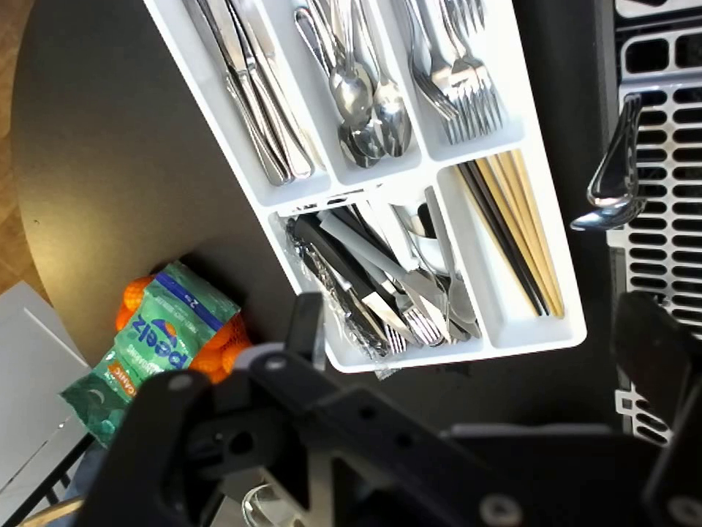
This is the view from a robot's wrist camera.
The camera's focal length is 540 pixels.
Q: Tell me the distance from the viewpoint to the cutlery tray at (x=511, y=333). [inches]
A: 22.5
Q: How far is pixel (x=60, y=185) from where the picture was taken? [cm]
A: 67.0
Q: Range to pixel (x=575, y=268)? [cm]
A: 53.2
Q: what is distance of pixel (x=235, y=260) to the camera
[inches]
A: 25.9
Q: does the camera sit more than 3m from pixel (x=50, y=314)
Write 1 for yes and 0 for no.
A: 0
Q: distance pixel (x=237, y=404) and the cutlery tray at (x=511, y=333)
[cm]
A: 50.1
